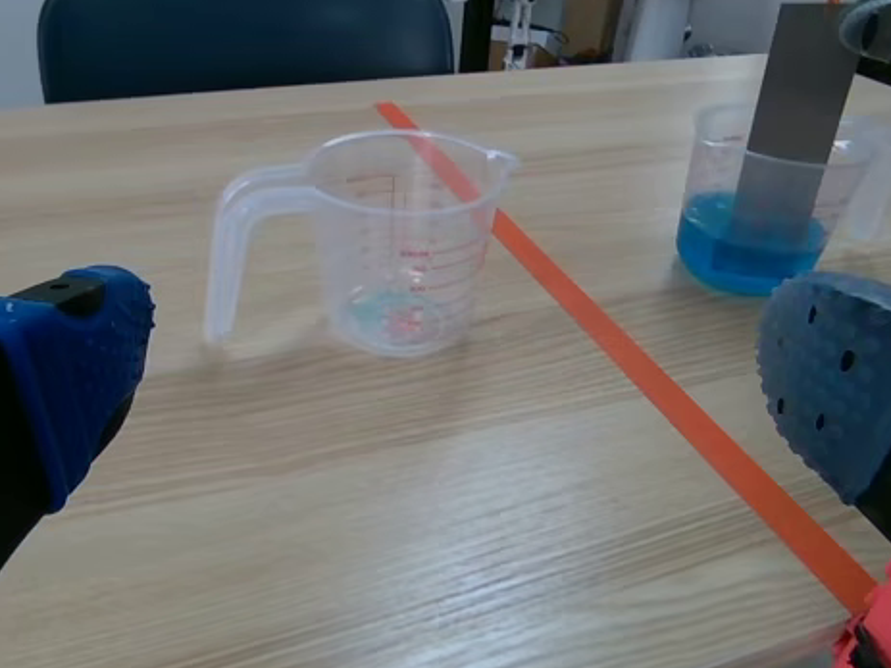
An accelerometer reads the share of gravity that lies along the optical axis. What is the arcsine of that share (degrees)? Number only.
36
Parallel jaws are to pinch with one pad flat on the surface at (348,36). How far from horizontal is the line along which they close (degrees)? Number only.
26
